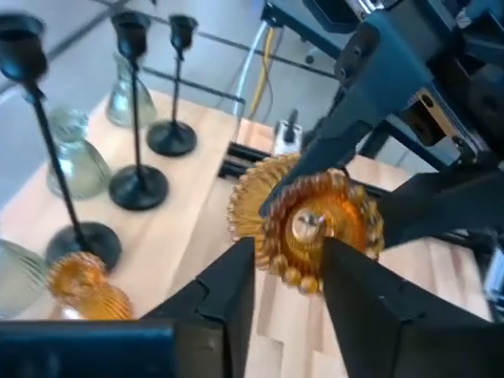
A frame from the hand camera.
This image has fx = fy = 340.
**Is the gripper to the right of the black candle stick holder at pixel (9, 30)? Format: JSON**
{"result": true}

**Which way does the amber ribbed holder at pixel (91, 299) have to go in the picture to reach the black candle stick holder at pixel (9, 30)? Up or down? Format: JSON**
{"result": "up"}

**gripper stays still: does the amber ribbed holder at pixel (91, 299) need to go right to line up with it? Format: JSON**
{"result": true}

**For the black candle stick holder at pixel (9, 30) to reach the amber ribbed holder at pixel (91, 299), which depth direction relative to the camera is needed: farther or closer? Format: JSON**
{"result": "farther"}

